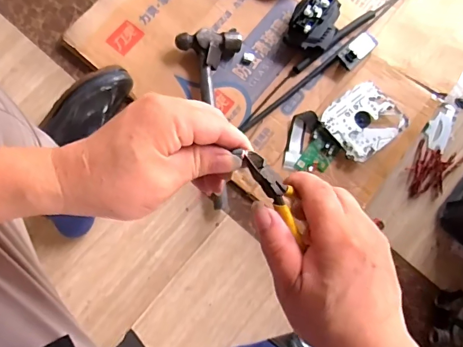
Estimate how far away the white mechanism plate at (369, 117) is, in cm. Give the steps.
Endpoints: (337, 142), (392, 100)
Actual size ~ 12.6 cm
Size in the image = sqrt((392 - 337)**2 + (142 - 100)**2) = 69 px
Focal length ~ 410 px
Distance from the camera = focal length * actual size / size in the image = 410 * 12.6 / 69 = 74.9 cm
